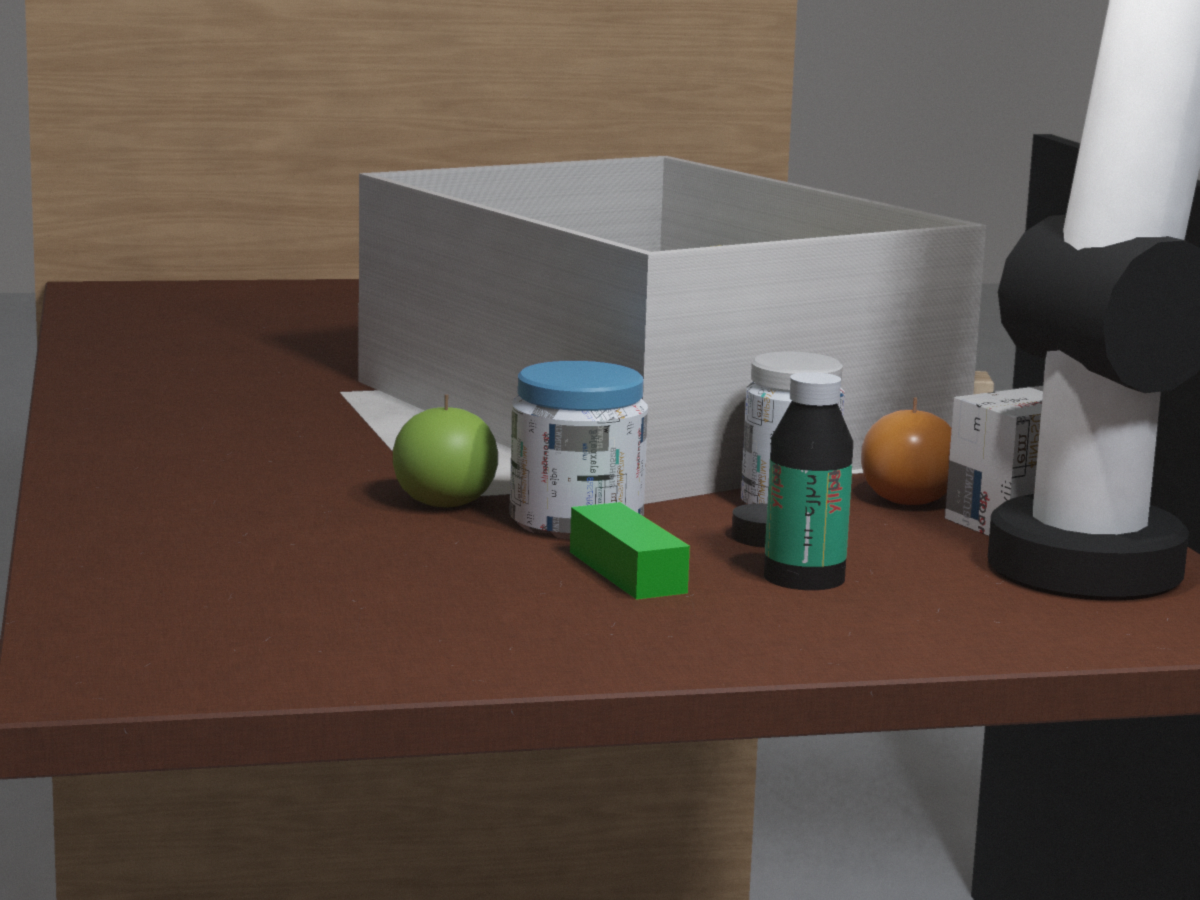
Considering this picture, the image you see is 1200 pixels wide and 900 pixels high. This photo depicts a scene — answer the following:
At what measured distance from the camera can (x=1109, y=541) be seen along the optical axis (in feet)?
4.356

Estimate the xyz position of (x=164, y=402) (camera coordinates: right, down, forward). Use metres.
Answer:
(-0.338, -0.037, 1.727)

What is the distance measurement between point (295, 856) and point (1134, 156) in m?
1.412

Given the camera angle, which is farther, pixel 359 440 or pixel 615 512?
pixel 359 440

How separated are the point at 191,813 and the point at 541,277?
102.0 centimetres

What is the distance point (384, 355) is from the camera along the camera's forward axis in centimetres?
177.1

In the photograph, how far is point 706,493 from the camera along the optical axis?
152.5 centimetres

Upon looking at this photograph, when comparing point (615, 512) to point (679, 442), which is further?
point (679, 442)

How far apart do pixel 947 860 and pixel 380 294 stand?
4.181 feet

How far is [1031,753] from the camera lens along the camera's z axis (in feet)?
7.958

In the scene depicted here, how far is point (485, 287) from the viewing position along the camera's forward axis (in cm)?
162.8

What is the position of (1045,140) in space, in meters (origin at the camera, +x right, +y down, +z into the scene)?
(0.470, -0.327, 2.349)

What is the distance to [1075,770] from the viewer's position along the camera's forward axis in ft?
7.593

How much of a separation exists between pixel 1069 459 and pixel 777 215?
523 millimetres

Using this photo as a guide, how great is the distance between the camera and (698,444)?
1.511 meters

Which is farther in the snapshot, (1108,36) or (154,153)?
(154,153)

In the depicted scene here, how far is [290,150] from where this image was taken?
7.212ft
